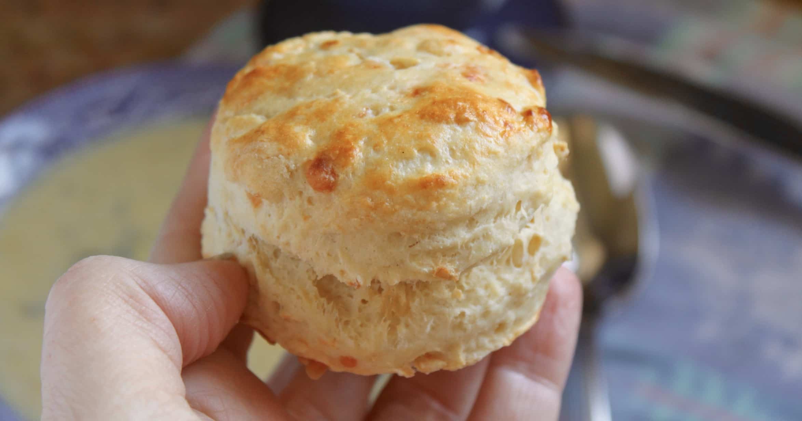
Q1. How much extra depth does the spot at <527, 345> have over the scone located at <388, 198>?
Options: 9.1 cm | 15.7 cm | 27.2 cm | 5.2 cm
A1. 5.2 cm

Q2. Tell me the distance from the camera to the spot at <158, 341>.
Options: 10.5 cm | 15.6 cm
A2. 15.6 cm

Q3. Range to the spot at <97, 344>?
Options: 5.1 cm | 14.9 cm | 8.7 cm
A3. 14.9 cm

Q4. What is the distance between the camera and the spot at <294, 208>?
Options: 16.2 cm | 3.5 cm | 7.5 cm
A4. 16.2 cm

